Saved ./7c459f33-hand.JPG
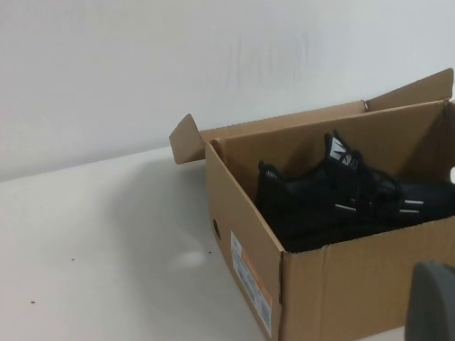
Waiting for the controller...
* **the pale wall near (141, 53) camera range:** 30 inches
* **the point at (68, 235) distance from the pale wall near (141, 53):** 10 inches
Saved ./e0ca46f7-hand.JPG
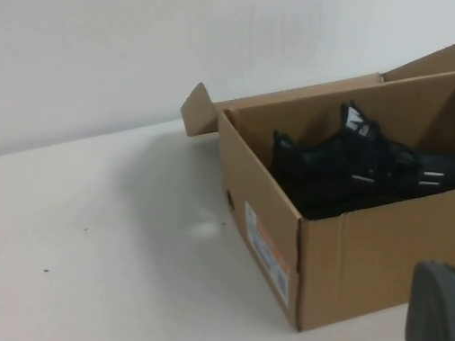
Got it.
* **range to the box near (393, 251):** 18 inches
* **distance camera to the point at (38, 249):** 23 inches
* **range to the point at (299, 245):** 16 inches
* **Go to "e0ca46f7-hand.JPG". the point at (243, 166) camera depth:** 20 inches
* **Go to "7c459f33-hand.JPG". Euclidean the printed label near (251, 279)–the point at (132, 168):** 14 inches
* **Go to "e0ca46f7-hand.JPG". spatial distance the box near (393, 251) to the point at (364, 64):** 21 inches
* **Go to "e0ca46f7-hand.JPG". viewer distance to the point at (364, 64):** 36 inches
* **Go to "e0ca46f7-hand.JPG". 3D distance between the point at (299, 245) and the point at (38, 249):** 12 inches
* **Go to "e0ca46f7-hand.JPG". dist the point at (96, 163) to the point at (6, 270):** 8 inches
